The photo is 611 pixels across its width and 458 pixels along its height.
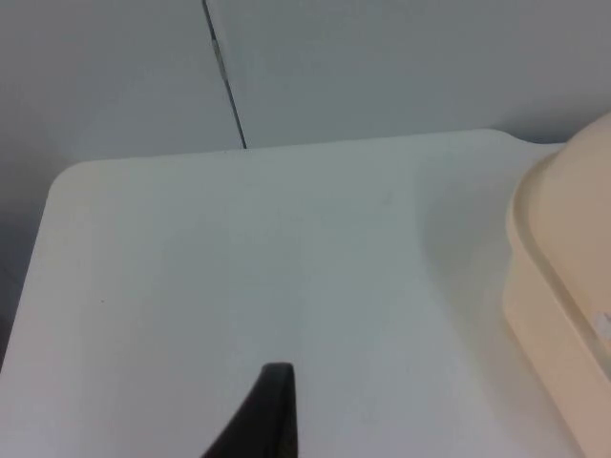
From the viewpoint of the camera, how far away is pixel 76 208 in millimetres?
627

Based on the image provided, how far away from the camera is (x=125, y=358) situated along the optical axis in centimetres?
52.1

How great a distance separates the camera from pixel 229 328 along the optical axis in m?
0.53

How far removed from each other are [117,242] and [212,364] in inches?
6.88

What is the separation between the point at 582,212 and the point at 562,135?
1.092 feet

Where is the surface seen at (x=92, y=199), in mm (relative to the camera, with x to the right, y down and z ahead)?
(-233, -43, 632)

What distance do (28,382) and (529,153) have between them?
0.53 m

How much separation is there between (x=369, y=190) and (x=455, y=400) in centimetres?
23.1

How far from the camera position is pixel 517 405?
47.0 cm

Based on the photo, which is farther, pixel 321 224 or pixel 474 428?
pixel 321 224

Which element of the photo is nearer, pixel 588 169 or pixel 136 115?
pixel 588 169

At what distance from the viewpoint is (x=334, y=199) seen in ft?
1.98

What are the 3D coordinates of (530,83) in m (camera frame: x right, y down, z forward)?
(0.222, -0.157, 0.592)

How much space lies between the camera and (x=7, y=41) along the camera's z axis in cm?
52.3

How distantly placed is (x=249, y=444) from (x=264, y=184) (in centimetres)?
53.9

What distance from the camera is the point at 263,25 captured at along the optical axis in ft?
1.70

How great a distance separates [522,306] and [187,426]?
0.935ft

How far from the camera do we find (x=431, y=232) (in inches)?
22.51

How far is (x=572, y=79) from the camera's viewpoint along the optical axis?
0.59m

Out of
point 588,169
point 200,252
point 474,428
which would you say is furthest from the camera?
point 200,252

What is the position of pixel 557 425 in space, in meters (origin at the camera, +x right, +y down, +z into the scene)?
(0.193, 0.144, 0.459)

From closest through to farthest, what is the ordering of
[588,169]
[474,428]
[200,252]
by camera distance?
[588,169]
[474,428]
[200,252]
